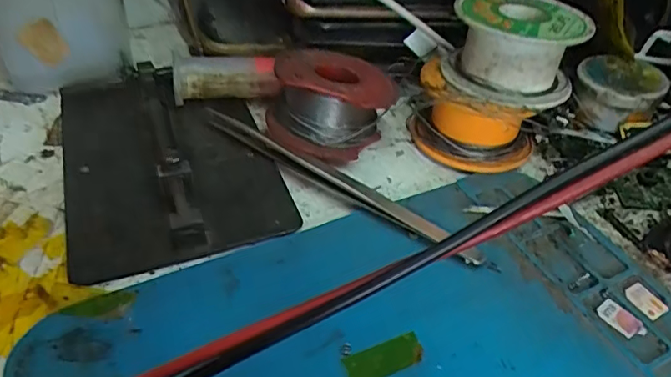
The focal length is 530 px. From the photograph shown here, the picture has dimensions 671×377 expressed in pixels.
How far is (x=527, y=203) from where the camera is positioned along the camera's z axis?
0.123 metres

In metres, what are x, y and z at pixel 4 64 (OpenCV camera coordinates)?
(-0.156, -0.058, 0.251)

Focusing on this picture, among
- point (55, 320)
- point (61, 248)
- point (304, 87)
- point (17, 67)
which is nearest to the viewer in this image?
point (55, 320)

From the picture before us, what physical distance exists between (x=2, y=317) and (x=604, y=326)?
18.6cm

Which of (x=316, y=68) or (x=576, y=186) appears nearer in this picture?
(x=576, y=186)

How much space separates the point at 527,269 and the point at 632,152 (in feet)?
0.235

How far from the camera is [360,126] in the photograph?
20.8cm

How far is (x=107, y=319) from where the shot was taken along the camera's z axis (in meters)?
0.159

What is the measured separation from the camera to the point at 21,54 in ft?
0.782

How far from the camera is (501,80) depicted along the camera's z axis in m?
0.207

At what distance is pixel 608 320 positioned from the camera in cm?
17.0

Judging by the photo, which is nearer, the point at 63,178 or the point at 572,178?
the point at 572,178

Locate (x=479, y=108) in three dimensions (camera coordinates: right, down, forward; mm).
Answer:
(55, -30, 202)

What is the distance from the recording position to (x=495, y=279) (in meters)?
0.179

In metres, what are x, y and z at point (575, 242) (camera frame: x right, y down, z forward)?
(0.087, 0.019, 0.192)

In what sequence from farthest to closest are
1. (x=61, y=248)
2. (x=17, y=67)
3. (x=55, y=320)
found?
(x=17, y=67) → (x=61, y=248) → (x=55, y=320)

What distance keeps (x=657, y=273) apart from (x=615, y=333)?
0.036 metres

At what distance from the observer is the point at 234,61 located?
24.6cm

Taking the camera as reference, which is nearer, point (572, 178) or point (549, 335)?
point (572, 178)

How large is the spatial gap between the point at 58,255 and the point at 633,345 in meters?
0.187

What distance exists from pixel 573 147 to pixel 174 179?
0.549 feet

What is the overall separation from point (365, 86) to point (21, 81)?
164 millimetres

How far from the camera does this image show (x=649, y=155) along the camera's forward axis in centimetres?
12.0
